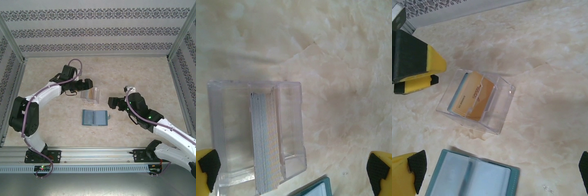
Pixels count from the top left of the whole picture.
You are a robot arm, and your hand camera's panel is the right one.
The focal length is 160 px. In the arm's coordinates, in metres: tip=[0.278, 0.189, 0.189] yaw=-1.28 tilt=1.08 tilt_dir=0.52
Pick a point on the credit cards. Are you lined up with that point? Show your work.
Credit cards: at (472, 97)
Where the gripper would land if lowered vertically: (550, 186)
Gap right in the picture ≈ -0.110 m
Gap up in the picture ≈ 0.150 m
Picture right, in the arm's axes = (cos(yaw), sin(yaw)) = (cos(-1.28), sin(-1.28)) = (0.287, -0.958)
Picture up, in the arm's axes = (-sin(yaw), cos(yaw)) = (0.958, 0.287)
Move = gap right × picture right + gap up × picture up = -0.110 × (0.287, -0.958) + 0.150 × (0.958, 0.287) = (0.112, 0.148) m
Target = tip + move = (0.278, 0.189) + (0.112, 0.148) = (0.390, 0.337) m
Length of the move = √(0.112² + 0.148²) = 0.186 m
Lined up (within 0.02 m)? 0.186 ≥ 0.02, so no
